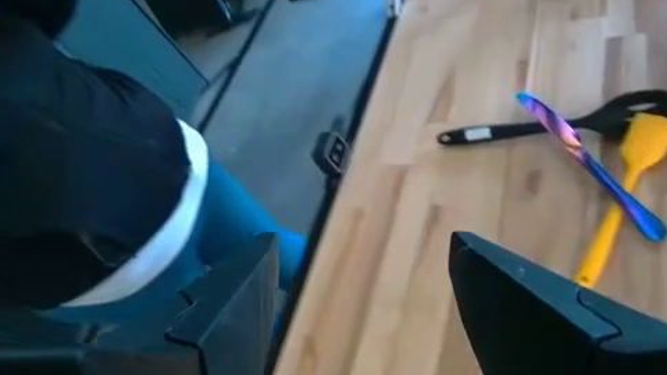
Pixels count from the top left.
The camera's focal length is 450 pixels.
The point at (x=291, y=209) vs the point at (x=559, y=182): is the first one nearer the camera? Write 1 for yes and 0 for no.
0
The point at (x=506, y=0) vs the point at (x=278, y=189): is the first one nearer the camera? Write 1 for yes and 0 for no.
1
The point at (x=343, y=200) vs the point at (x=616, y=278): is the first one nearer the camera? Write 1 for yes and 0 for no.
0
How far from the camera would you say the point at (x=95, y=20) is? Reply in plain English.
Somewhere near 78.3 in.
